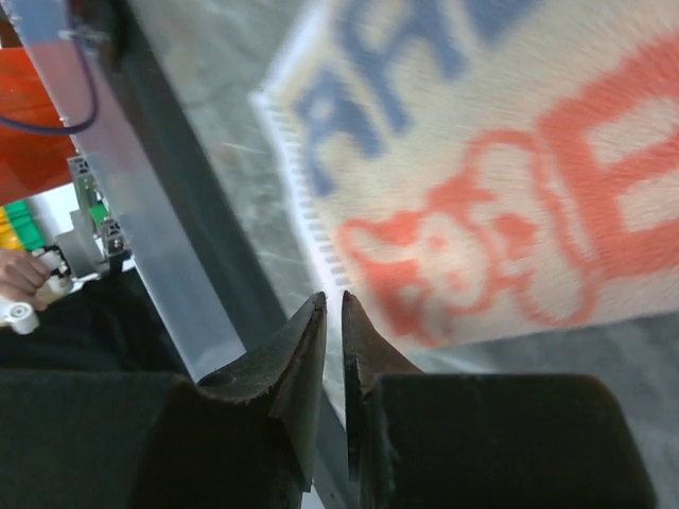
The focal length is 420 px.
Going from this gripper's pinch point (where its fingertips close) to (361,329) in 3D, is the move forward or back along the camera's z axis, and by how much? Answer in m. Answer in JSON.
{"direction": "back", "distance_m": 0.042}

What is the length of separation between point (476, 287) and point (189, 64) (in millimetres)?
216

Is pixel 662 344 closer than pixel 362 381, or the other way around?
pixel 362 381

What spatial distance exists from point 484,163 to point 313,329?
6.9cm

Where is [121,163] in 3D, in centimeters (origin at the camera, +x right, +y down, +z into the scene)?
(-26.6, -10.4, 48.6)

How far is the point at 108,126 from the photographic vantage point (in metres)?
0.467

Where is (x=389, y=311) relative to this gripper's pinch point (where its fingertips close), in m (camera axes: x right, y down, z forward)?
(0.024, 0.008, 0.037)

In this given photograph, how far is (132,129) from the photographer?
1.281 feet

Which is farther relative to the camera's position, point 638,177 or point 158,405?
point 638,177

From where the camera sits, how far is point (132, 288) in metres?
0.931

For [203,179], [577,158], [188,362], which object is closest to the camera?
[577,158]

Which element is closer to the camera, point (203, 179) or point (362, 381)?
point (362, 381)

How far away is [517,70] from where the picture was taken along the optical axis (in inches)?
4.04

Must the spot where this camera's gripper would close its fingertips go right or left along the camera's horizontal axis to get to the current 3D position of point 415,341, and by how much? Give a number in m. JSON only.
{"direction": "right", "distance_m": 0.034}

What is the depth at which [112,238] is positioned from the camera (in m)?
0.713

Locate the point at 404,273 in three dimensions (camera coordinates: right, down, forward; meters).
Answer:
(0.023, 0.008, 0.167)

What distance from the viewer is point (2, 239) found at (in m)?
1.811

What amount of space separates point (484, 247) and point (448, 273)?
2.0 cm

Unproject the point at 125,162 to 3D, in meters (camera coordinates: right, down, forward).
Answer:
(-0.252, -0.102, 0.470)

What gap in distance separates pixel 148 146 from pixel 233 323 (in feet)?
0.579

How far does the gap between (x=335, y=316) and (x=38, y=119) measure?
38.91 inches

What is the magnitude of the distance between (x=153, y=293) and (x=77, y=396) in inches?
28.46

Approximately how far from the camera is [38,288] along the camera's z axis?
0.879 metres

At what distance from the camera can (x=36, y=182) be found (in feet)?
3.265

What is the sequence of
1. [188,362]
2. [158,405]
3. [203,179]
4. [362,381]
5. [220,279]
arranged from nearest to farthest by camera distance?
[158,405] < [362,381] < [203,179] < [220,279] < [188,362]

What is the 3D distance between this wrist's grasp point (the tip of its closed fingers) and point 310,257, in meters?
0.077

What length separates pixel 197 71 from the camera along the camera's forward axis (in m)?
0.244
